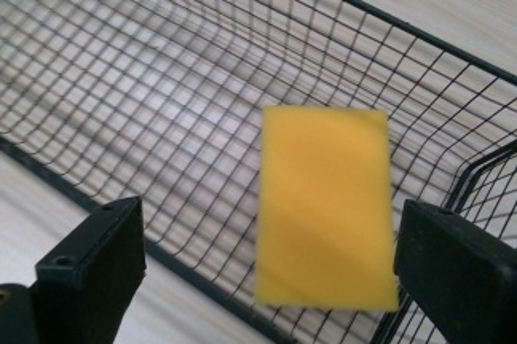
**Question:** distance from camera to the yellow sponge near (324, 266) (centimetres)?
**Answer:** 17 centimetres

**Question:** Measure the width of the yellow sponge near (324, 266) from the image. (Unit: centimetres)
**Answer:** 7 centimetres

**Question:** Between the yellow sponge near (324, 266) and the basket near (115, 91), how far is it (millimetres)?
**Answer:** 179 millimetres

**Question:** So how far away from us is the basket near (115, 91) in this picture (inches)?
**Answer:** 9 inches

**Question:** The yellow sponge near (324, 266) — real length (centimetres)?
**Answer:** 10 centimetres

